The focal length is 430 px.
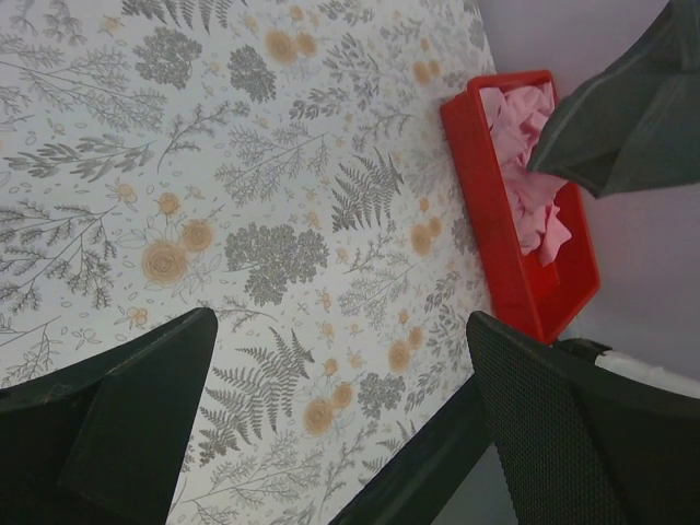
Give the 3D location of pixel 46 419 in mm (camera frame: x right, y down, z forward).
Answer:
(-46, 24, 66)

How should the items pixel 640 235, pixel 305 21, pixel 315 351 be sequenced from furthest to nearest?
pixel 640 235 → pixel 305 21 → pixel 315 351

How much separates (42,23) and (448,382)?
2.041 feet

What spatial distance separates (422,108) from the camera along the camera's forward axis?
658 mm

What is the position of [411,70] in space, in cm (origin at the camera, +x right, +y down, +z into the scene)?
(10.7, -29.9, 65.1)

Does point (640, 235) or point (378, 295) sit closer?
point (378, 295)

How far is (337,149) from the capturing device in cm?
53.7

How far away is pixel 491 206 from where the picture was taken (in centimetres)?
66.5

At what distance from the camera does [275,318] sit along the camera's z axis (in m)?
0.458

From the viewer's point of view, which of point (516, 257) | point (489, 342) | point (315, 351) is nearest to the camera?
point (489, 342)

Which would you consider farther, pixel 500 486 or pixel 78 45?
pixel 500 486

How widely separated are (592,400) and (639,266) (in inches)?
36.34

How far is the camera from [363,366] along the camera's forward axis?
1.749ft

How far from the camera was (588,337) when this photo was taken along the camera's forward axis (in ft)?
3.112

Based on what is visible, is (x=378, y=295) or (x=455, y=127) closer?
(x=378, y=295)

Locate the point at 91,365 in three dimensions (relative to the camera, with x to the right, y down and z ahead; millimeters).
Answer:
(-54, 22, 92)

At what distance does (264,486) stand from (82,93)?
1.315 feet

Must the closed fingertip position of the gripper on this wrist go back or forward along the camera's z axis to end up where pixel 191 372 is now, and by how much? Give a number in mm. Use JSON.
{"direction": "back", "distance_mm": 20}

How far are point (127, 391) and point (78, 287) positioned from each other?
303 millimetres

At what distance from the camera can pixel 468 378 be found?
0.672 meters

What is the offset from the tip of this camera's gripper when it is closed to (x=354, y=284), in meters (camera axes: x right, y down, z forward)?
(0.018, 0.005, 0.387)

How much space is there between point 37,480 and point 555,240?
897 mm

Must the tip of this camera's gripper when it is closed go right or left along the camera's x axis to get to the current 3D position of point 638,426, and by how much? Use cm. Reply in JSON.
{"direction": "right", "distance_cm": 4.5}

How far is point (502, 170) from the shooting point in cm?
66.9

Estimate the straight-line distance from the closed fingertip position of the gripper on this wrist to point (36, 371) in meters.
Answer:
0.292

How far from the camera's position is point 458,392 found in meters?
0.651

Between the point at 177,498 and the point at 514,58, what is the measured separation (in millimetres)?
899
